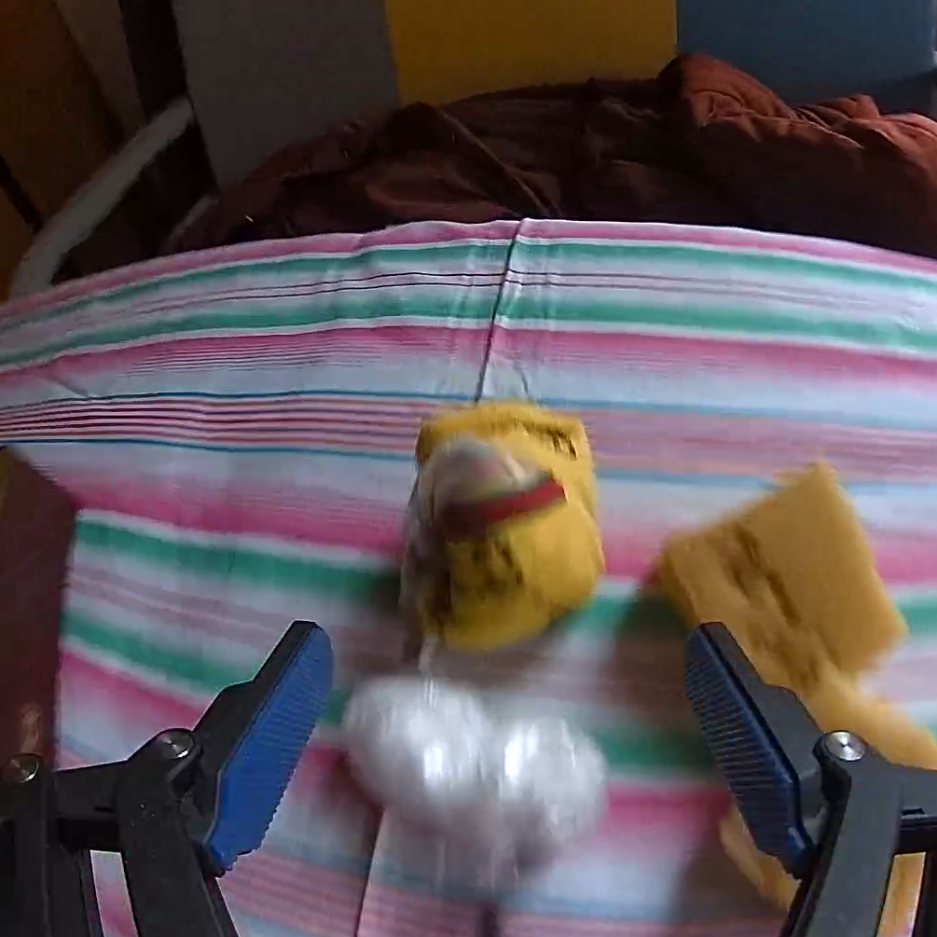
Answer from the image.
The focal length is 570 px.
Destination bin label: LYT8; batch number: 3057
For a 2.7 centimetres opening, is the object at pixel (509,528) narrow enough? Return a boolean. false
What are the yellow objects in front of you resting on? A striped cloth
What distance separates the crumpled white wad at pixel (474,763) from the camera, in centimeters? about 12.8 centimetres
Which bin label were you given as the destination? LYT8
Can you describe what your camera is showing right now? My two blue-padded gripper fingers are open over a striped pink, green and white cloth, with a shiny white crumpled-looking thing, a yellow item with a red band, and some yellow-orange spongy-looking pieces on it.
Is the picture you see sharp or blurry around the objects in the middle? Blurry
